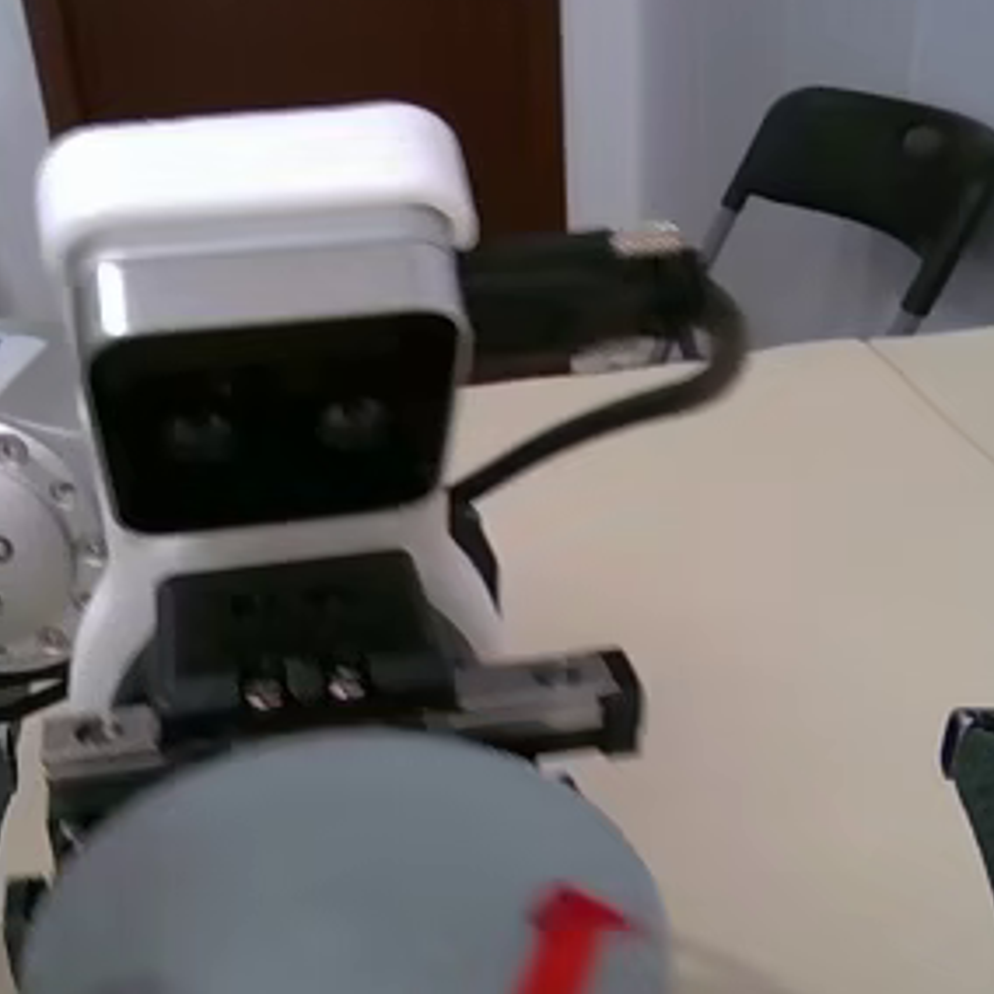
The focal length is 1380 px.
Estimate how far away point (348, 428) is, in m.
0.165
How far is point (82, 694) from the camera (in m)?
0.191
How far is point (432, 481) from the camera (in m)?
0.179
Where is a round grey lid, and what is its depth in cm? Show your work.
Location: (341, 967)
Edge pixels: (21, 984), (664, 952)
Size in the image = sqrt((664 - 21)**2 + (984 - 952)**2) = 644 px
True size ~ 4.9 cm
Depth = focal length * true size / size in the image = 1380 * 4.9 / 644 = 10.5 cm
